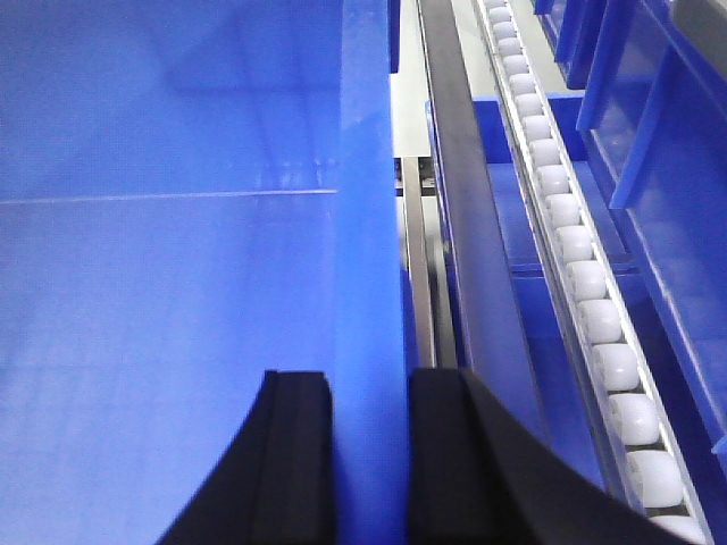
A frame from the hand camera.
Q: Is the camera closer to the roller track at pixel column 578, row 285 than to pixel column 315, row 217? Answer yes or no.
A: No.
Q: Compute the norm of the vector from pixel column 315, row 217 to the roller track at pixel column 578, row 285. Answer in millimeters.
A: roughly 215mm
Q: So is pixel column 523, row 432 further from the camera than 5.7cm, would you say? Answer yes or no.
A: Yes.
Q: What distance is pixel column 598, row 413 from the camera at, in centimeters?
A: Estimated at 35.7cm.
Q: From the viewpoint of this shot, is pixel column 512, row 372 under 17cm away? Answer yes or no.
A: No.
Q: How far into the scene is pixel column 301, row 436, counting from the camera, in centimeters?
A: Approximately 8.7cm.
